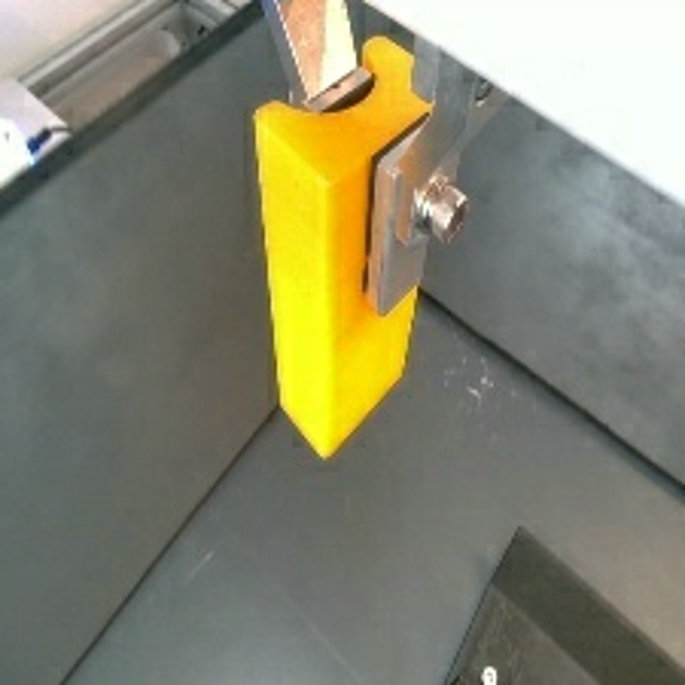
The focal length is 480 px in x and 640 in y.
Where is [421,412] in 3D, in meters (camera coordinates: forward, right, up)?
(0.429, 0.071, -0.047)

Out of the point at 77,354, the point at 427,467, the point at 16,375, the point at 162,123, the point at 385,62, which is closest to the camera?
the point at 385,62

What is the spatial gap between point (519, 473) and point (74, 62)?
2.474ft

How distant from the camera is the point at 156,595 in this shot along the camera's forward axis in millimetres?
358

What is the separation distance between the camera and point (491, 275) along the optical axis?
1.479 ft

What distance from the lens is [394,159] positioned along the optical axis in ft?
0.386

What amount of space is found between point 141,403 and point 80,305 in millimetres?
68

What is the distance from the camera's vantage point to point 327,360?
0.510 feet

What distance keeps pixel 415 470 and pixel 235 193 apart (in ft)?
0.759

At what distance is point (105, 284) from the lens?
340mm

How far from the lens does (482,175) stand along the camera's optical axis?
44.9 centimetres

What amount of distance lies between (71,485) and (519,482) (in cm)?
34.6

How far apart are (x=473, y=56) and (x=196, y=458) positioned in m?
0.349

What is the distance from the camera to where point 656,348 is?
0.393 metres

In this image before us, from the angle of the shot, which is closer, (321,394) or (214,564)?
(321,394)

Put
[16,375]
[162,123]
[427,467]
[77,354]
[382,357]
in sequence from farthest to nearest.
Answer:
1. [427,467]
2. [162,123]
3. [77,354]
4. [16,375]
5. [382,357]

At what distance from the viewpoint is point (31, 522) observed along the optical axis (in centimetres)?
31.3

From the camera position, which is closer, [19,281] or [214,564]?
[19,281]

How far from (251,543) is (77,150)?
25.5 cm

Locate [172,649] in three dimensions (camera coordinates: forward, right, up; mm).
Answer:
(341, -125, -169)

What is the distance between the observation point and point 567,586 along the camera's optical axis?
1.081 feet

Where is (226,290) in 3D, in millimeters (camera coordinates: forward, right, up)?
(395, -96, 32)
